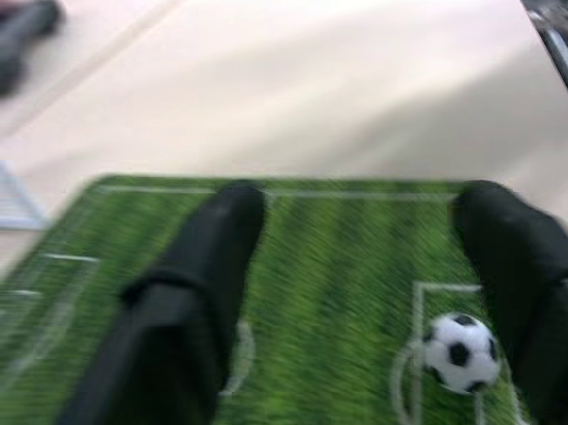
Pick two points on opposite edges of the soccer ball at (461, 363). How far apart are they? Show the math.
Actual size ≈ 2.5 cm
Endpoints: (461, 314), (461, 393)
Size in the image = 393 − 314 = 79 px
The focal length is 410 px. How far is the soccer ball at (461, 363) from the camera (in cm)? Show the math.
Distance from the camera = focal length × actual size / size in the image = 410 × 2.5 / 79 = 13.0 cm
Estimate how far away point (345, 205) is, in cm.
21.3
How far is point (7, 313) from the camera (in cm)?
19.3
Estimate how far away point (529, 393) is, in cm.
7.9
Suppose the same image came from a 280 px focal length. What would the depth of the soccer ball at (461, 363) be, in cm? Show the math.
Distance from the camera = focal length × actual size / size in the image = 280 × 2.5 / 79 = 8.9 cm
